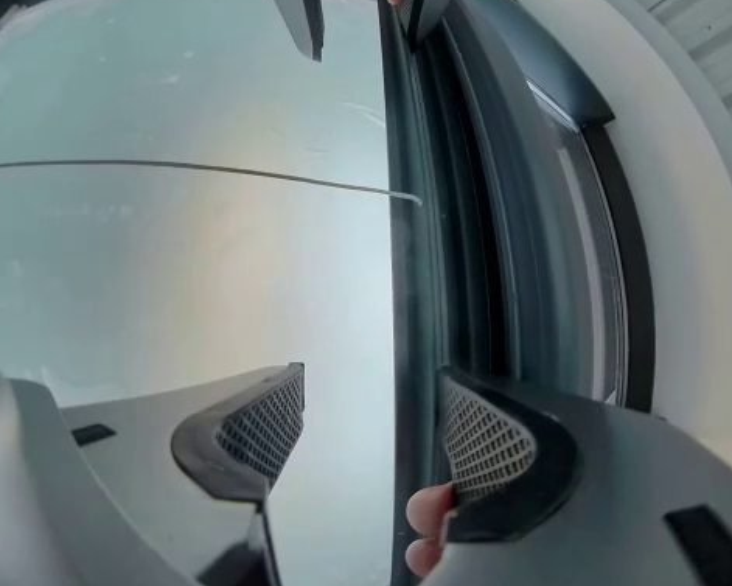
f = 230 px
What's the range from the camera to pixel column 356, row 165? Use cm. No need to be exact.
The depth is 17 cm.

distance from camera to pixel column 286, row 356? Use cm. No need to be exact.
16 cm, roughly.

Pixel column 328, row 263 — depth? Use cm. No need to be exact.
Pixel column 328, row 263 sits about 16 cm away.

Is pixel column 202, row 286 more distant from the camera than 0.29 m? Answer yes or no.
No

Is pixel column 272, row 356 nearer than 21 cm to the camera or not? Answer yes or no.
Yes

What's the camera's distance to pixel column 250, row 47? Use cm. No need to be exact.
Roughly 13 cm from the viewpoint.

